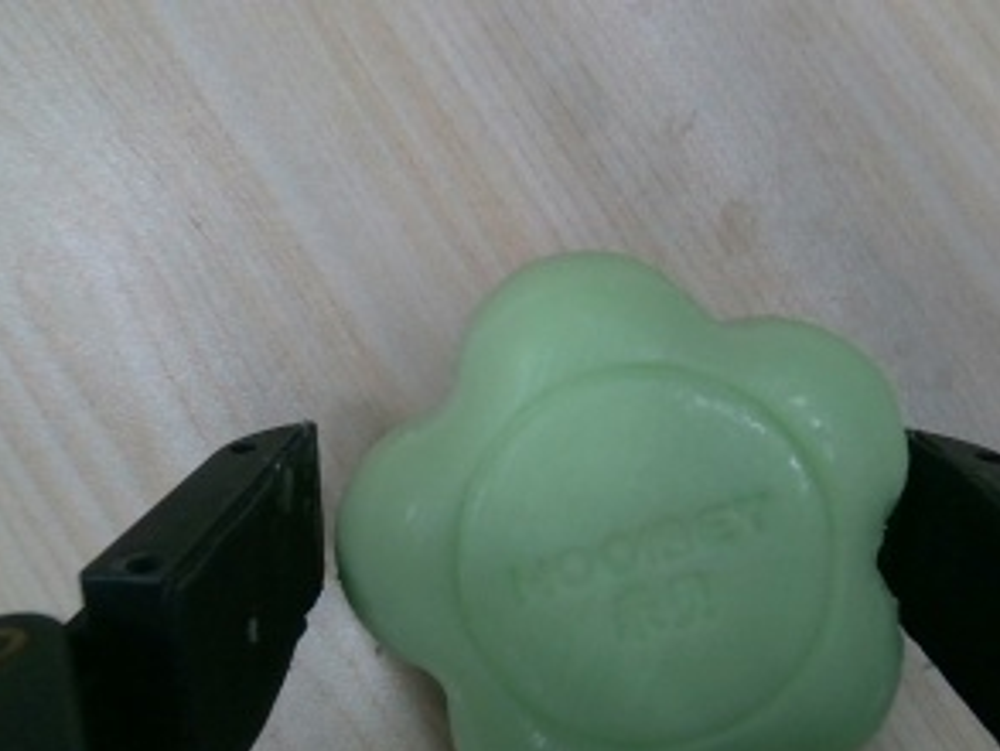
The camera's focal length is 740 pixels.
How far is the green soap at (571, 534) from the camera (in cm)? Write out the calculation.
Real size: about 5.8 cm
Edge pixels: (339, 526), (878, 545)
Size in the image = sqrt((878 - 339)^2 + (545 - 526)^2) = 539 px
Distance from the camera = focal length * real size / size in the image = 740 * 5.8 / 539 = 8.0 cm
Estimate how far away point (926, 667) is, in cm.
11.3
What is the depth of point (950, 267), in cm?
11.1
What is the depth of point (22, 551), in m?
0.111
